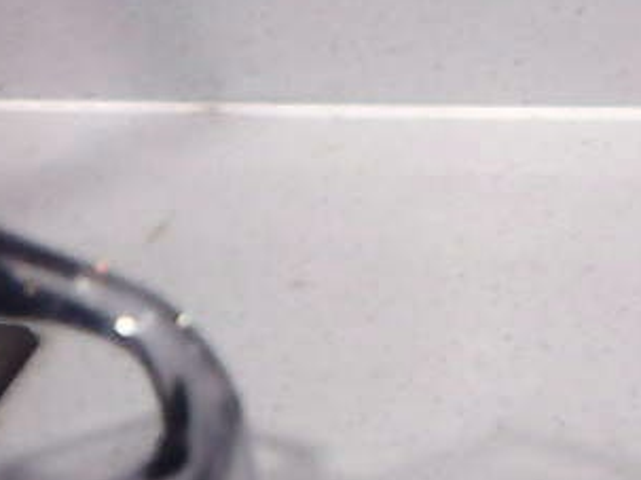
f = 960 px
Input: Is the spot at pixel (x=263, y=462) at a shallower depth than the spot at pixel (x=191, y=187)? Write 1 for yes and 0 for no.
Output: 1
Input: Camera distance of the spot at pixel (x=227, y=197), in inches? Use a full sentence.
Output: Looking through the camera, the spot at pixel (x=227, y=197) is about 10.7 inches away.
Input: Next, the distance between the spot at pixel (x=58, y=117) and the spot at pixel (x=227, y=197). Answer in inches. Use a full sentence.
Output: The actual distance between the spot at pixel (x=58, y=117) and the spot at pixel (x=227, y=197) is close to 3.3 inches.
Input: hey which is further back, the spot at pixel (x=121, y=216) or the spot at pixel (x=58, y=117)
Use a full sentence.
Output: Depth comparison of the spot at pixel (x=121, y=216) and the spot at pixel (x=58, y=117): the farther is the spot at pixel (x=58, y=117).
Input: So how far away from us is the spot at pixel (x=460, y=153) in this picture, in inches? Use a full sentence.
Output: By my estimate, the spot at pixel (x=460, y=153) is 10.8 inches from the camera.
